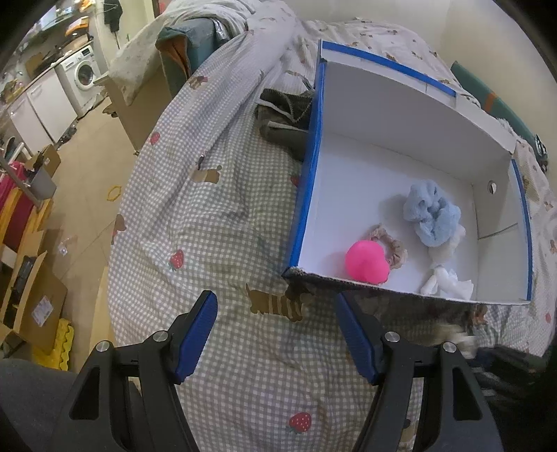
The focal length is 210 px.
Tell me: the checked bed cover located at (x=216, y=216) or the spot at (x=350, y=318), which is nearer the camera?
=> the spot at (x=350, y=318)
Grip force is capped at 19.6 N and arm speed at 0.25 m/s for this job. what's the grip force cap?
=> The grip force cap is 19.6 N.
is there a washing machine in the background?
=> Yes, top left.
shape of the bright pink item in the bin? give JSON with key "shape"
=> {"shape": "round"}
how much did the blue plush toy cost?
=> Can't tell the toy's price from a photo.
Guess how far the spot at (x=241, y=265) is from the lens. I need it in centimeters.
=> 23.0 cm
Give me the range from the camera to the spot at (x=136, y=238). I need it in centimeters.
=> 25.0 cm
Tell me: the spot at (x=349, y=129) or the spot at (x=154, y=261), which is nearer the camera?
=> the spot at (x=154, y=261)
